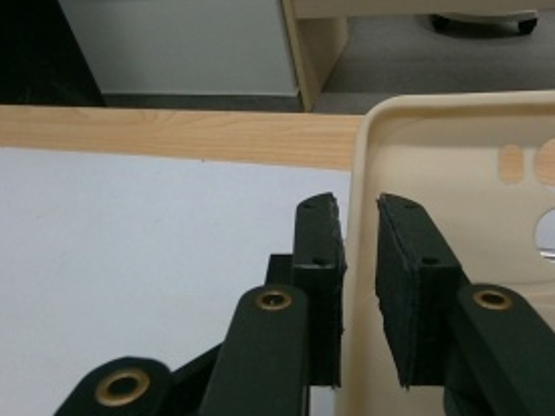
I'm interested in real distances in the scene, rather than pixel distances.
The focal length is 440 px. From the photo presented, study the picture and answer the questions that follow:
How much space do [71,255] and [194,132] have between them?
15.9cm

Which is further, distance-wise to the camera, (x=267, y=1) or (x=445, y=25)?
(x=445, y=25)

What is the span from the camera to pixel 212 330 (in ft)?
0.697

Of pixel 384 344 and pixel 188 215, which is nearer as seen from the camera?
pixel 384 344

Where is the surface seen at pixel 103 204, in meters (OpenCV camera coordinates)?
(-0.115, -0.002, 0.305)

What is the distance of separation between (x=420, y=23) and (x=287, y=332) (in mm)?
2069

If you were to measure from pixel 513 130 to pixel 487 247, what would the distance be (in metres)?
0.031

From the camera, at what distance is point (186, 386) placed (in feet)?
0.204

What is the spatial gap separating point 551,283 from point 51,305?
24.1cm

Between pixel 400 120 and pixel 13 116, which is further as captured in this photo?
pixel 13 116

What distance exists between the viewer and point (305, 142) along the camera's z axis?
0.344 meters

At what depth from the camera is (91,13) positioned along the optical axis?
5.023ft

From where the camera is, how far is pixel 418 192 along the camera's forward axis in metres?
0.115

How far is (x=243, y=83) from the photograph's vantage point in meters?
1.522

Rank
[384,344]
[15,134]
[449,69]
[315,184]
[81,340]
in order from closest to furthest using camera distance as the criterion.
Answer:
[384,344]
[81,340]
[315,184]
[15,134]
[449,69]

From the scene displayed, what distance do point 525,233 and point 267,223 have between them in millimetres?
170

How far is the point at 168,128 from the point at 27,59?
3.835ft

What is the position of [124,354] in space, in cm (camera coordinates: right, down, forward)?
(-7.1, 6.9, 21.3)

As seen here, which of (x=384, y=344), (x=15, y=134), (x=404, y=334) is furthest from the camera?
(x=15, y=134)

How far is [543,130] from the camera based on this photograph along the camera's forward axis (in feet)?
0.337

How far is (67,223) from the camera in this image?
0.299m

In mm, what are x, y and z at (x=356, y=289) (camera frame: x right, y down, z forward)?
(20, 20, 108)

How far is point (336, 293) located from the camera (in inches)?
3.00
